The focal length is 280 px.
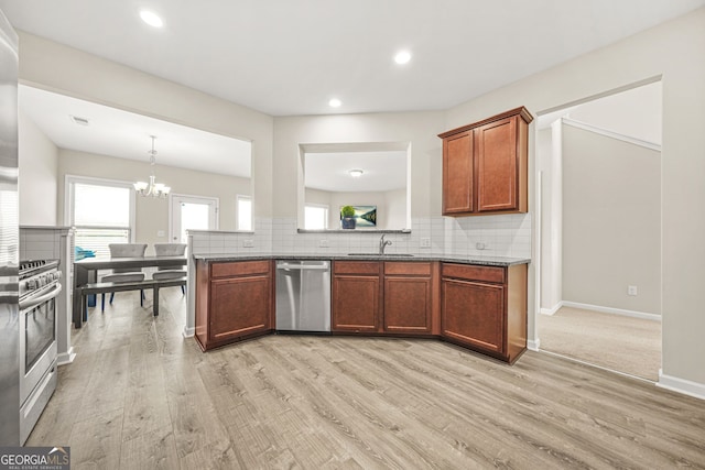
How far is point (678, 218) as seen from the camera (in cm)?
203

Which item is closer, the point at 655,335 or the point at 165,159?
the point at 655,335

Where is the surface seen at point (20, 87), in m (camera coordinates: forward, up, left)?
(2.99, 1.55, 3.48)

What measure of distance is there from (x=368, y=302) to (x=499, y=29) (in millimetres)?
2603

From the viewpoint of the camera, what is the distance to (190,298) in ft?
10.2

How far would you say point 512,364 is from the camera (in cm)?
242

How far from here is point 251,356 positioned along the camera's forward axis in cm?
255

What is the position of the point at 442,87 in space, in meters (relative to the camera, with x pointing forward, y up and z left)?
(2.97, 1.54, -0.94)

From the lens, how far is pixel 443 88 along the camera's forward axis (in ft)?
9.81

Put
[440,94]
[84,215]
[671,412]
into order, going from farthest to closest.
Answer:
1. [84,215]
2. [440,94]
3. [671,412]

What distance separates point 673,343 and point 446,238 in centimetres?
196

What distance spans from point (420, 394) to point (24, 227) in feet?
9.75

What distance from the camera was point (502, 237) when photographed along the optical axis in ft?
9.78

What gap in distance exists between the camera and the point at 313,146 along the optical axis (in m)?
3.71

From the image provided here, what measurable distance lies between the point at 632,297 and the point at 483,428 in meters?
3.97

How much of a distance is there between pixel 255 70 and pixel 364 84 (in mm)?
1069

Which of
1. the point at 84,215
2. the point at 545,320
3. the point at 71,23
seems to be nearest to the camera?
the point at 71,23

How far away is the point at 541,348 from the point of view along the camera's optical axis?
281 cm

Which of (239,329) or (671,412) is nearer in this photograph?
(671,412)

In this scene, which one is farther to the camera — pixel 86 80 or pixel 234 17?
pixel 86 80

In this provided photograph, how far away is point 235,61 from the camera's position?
2.57 m

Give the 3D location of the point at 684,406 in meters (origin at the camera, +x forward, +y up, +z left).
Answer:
(1.82, -1.10, -2.12)

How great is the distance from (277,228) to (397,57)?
2.28 metres
